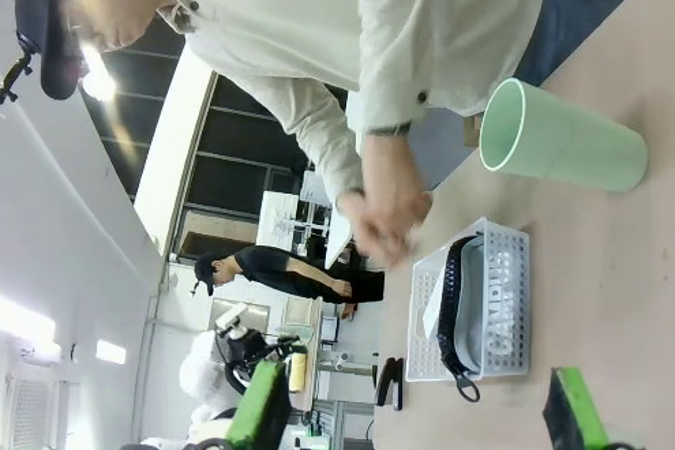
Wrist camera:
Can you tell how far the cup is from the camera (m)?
I'd estimate 0.415 meters.

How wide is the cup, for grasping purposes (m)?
Approximately 0.072 meters.

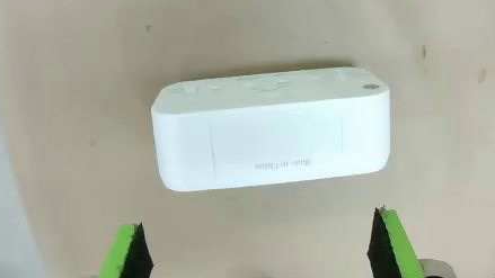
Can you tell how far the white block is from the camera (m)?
I'd estimate 0.212 meters.

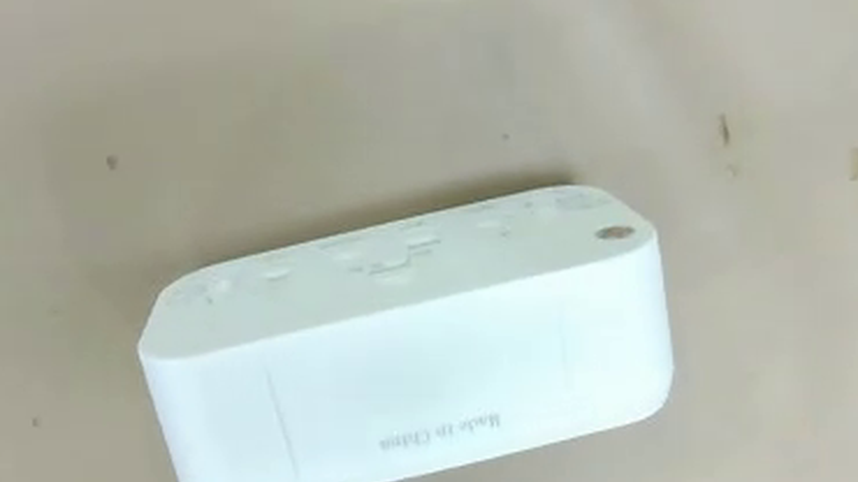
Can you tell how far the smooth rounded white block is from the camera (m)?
I'd estimate 0.196 meters.

